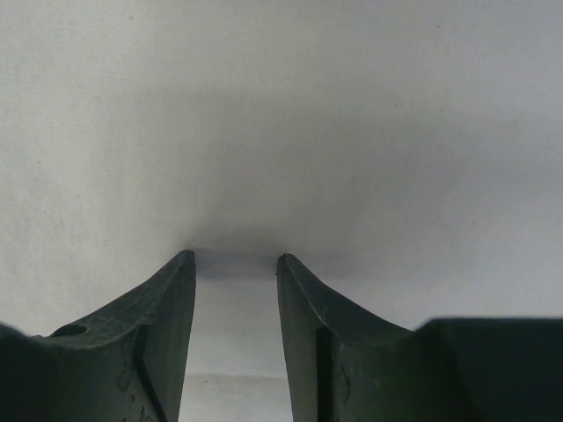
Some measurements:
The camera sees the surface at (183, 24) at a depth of 0.11 m.
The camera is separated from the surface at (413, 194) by 0.14 m.
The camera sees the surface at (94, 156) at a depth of 0.12 m.
